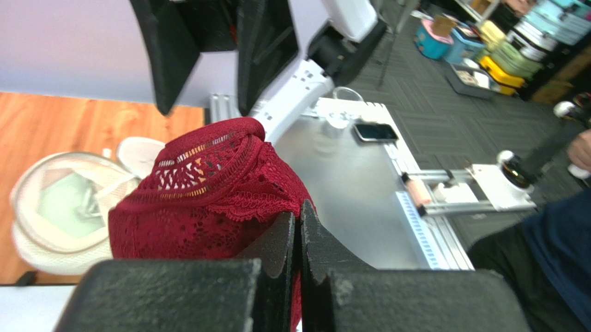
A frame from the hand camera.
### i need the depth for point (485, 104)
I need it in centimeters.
About 316.8 centimeters.

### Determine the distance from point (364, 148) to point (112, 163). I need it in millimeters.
About 638 millimeters.

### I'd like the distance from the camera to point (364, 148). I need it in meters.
About 0.888 meters.

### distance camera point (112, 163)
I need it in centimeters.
About 51.8 centimeters.

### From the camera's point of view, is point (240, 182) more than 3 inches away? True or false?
True.

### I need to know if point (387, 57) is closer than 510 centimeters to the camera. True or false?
True.

